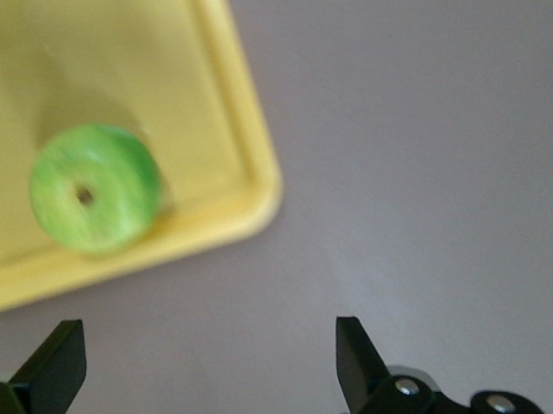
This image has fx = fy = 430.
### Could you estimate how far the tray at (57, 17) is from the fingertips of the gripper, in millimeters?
I'd put it at 252 millimeters.

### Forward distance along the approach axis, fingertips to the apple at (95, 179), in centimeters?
Something like 9.5 centimeters.

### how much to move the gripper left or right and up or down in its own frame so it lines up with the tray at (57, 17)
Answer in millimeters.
In gripper coordinates, pointing the fingers straight at the tray at (57, 17) calls for a shift of 118 millimeters to the left and 153 millimeters up.

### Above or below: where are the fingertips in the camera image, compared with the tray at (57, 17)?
In the camera image, the fingertips are below the tray at (57, 17).

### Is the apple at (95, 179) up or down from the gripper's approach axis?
For pointing at the apple at (95, 179), the required vertical shift in the gripper's frame is up.

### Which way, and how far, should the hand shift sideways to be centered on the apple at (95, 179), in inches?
Roughly 2.9 inches to the left for the apple at (95, 179).

